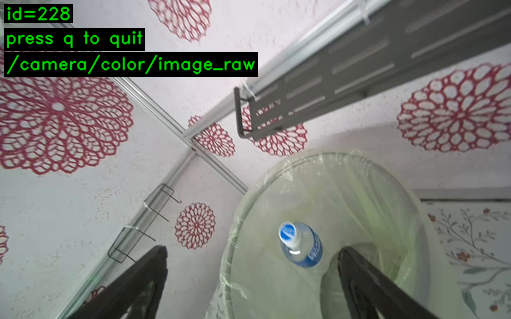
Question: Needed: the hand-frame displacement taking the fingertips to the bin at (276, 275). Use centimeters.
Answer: 4 cm to the right, 25 cm down, 14 cm forward

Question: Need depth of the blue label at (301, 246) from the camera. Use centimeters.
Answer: about 29 cm

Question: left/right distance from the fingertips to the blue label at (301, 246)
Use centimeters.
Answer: 8 cm to the right

